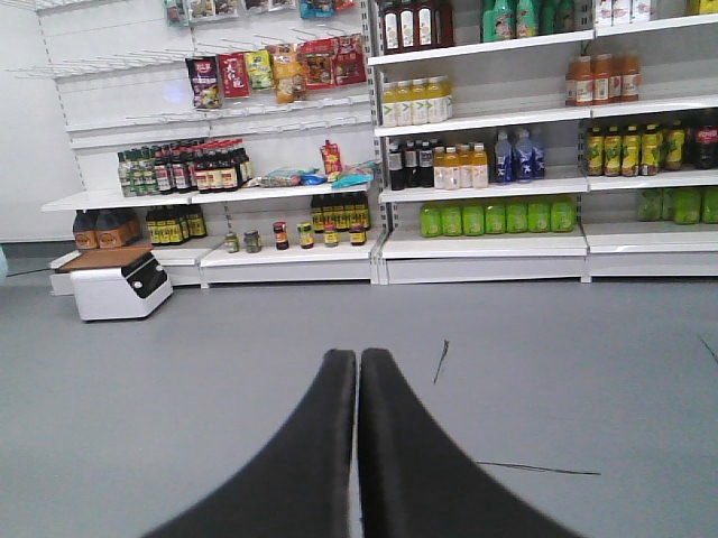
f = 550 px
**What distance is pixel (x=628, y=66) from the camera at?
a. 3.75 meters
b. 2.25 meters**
b

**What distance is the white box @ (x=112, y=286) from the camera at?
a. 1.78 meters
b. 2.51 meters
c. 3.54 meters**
b

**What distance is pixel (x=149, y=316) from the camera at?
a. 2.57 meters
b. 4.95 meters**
a

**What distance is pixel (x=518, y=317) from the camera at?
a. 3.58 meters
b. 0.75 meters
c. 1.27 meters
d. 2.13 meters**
d

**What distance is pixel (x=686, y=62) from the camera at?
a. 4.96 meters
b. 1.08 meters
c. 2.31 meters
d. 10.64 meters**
c

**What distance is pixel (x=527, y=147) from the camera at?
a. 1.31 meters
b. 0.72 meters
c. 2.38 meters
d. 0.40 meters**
c

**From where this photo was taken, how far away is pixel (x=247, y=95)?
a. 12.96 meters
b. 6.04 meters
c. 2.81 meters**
c

